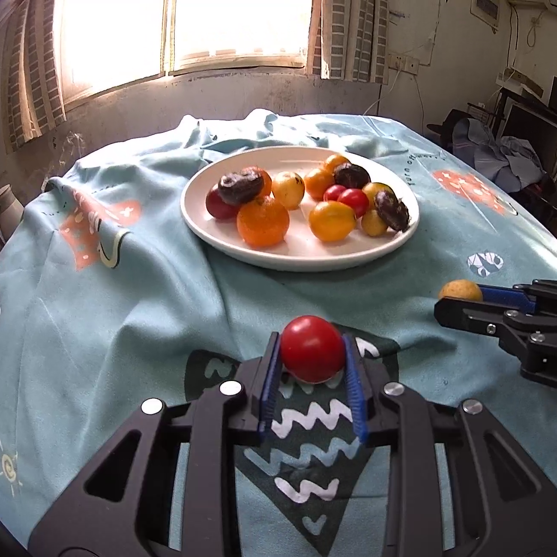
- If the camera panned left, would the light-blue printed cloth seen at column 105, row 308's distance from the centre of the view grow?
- No.
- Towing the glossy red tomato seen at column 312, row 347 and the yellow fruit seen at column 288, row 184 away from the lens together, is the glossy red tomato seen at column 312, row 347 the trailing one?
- Yes.
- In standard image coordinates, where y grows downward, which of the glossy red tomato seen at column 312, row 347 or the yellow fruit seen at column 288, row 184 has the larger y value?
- The glossy red tomato.
